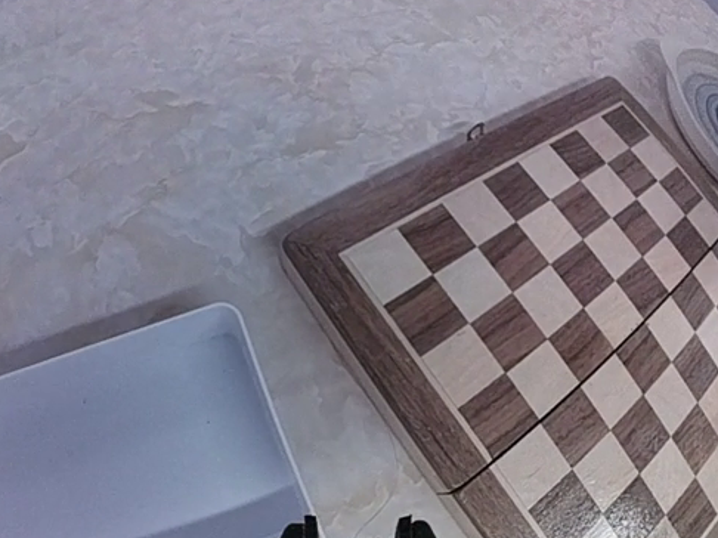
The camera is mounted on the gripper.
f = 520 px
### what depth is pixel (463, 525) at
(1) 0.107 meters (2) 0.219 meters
2

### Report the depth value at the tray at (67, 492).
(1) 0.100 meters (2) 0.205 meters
2

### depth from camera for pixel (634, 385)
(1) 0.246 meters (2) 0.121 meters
1

